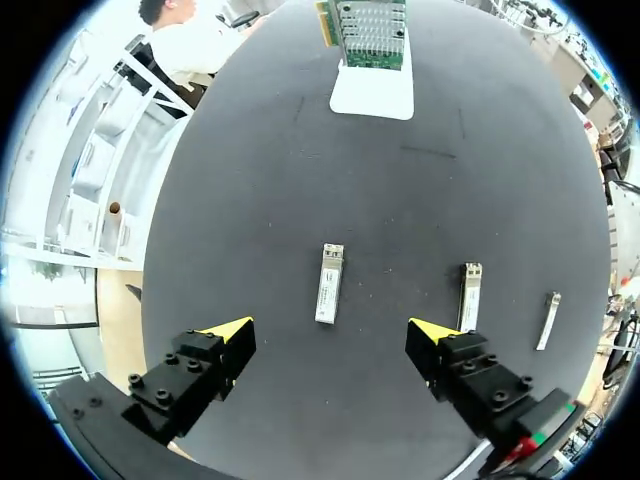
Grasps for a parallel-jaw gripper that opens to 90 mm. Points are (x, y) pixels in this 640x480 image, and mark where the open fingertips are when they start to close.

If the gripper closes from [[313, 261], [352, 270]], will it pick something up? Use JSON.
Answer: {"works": true}

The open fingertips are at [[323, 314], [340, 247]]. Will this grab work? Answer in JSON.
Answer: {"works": false, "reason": "slips"}

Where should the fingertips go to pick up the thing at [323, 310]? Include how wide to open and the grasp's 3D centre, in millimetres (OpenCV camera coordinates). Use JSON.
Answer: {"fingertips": [[306, 280], [355, 288]], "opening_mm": 37, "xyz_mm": [1, 29, 151]}

